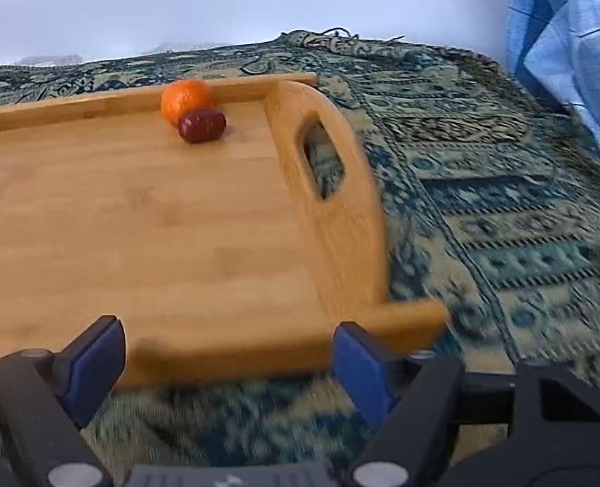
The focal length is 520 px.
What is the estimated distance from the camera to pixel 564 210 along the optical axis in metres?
0.301

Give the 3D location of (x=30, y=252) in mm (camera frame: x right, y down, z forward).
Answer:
(-137, 7, 244)

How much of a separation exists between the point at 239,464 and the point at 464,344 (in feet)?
0.346

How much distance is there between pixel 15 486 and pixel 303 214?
220 mm

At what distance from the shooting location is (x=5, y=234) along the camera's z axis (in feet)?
0.839

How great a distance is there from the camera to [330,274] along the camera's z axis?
8.91 inches

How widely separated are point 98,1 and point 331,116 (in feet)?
1.500

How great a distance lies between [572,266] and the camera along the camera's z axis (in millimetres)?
259

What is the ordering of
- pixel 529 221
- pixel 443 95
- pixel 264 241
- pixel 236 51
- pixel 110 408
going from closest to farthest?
pixel 110 408, pixel 264 241, pixel 529 221, pixel 443 95, pixel 236 51

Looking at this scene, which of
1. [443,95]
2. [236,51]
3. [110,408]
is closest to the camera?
[110,408]

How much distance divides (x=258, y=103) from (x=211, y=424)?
0.258 m

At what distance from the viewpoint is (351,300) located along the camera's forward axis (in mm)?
207

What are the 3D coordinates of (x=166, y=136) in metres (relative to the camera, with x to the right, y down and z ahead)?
(-0.089, -0.072, 0.338)

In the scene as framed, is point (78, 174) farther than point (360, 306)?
Yes

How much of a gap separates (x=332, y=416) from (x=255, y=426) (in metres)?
0.029

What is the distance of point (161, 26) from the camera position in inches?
24.07

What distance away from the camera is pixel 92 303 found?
0.719 feet

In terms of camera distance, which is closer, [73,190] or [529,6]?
[73,190]

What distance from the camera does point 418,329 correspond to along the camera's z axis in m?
0.193

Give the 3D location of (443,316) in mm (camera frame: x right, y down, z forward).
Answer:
(54, 28, 192)

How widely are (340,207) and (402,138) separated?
0.442ft

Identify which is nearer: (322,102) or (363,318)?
(363,318)

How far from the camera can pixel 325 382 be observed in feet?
0.657
